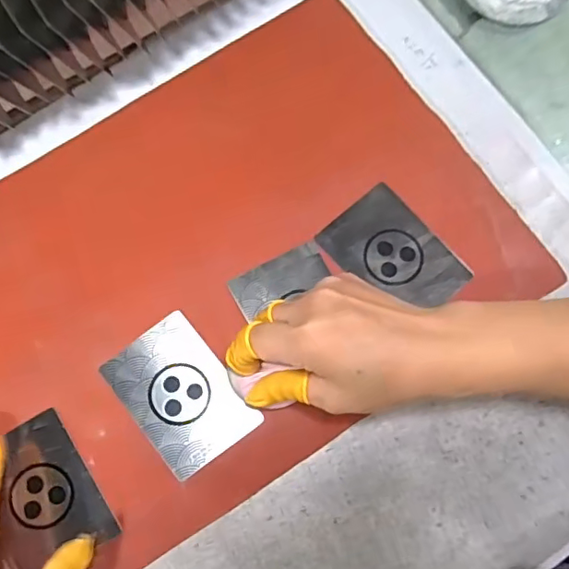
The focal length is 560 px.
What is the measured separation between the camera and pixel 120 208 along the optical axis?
0.372 meters

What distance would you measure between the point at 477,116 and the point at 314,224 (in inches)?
5.65

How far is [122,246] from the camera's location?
1.177 ft

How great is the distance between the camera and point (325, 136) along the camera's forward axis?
40.2 cm

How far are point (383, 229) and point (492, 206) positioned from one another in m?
0.076

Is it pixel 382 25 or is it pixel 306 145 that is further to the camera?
pixel 382 25

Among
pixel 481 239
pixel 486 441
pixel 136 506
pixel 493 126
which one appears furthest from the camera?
pixel 493 126

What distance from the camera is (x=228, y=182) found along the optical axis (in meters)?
0.389

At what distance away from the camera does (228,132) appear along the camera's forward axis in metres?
0.405

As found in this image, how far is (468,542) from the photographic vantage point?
12.66 inches

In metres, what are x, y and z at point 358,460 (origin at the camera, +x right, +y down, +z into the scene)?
(0.045, 0.109, 0.334)

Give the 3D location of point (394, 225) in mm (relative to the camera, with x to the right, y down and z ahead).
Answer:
(70, -35, 380)

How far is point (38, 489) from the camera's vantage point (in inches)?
12.10

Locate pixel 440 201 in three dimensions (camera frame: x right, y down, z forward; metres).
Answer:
(0.101, -0.051, 0.390)

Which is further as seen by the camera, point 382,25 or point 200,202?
point 382,25

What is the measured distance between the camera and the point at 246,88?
1.363 feet

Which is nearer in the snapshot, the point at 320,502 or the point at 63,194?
the point at 320,502

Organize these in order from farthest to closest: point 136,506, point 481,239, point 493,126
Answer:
point 493,126
point 481,239
point 136,506

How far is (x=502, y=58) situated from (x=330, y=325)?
0.287m

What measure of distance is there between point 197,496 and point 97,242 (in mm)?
172

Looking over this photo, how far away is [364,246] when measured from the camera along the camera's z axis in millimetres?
374

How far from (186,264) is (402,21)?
0.798ft

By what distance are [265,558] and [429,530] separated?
0.331 ft
